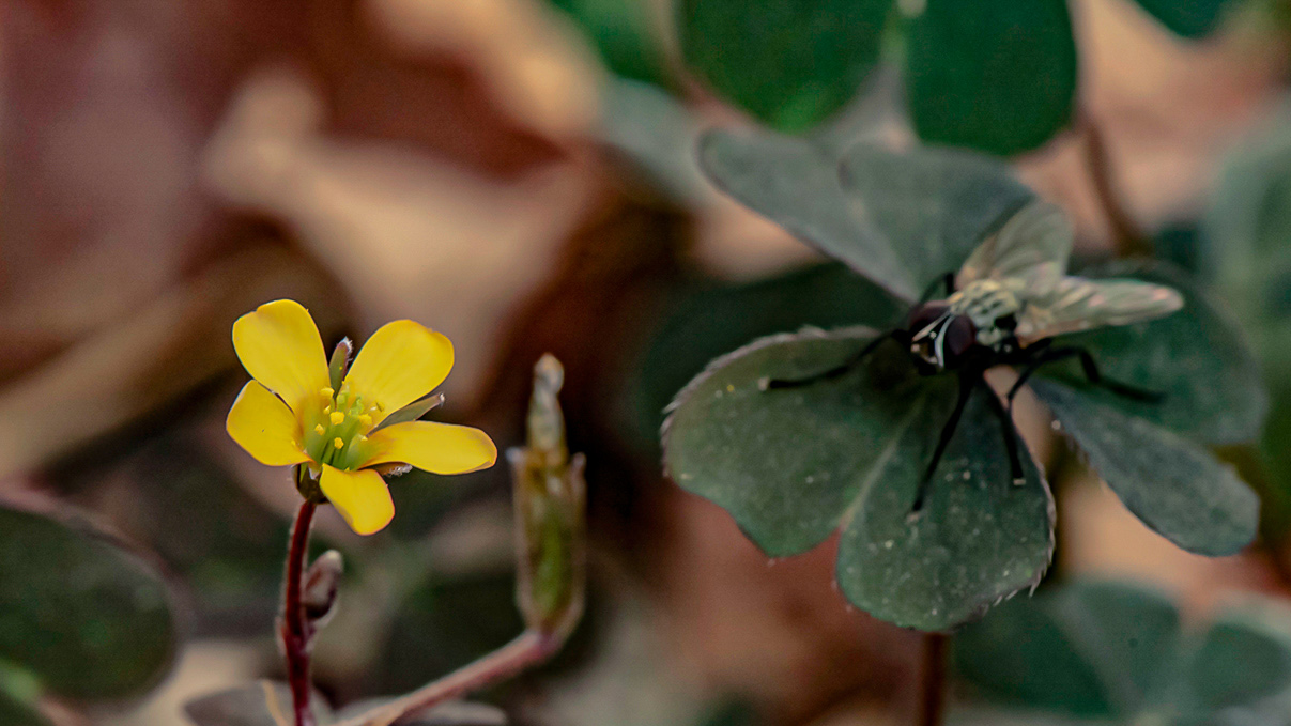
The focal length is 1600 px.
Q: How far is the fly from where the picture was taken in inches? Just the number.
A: 1.9
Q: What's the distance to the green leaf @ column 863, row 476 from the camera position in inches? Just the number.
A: 1.9
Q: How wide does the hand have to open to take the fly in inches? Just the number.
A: 0.3
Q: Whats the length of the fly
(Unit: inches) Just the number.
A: 0.5
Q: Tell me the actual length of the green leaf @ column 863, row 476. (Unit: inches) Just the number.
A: 0.5
